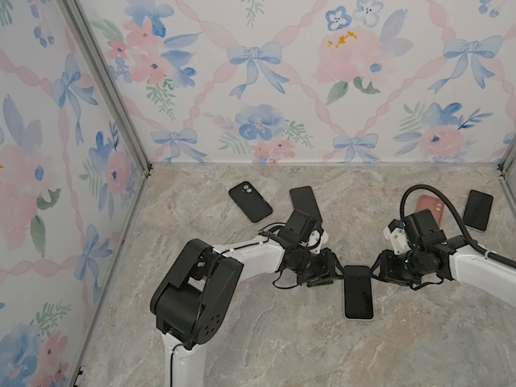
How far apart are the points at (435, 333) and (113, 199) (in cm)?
93.8
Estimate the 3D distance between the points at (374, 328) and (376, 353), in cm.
5.9
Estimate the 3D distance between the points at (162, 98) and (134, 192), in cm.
33.2
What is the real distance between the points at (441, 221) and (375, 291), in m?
0.306
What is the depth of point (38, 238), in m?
0.765
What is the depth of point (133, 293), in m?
0.955
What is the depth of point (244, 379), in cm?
82.7
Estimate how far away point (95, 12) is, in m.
0.890
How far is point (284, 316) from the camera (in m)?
0.919
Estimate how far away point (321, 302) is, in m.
0.939
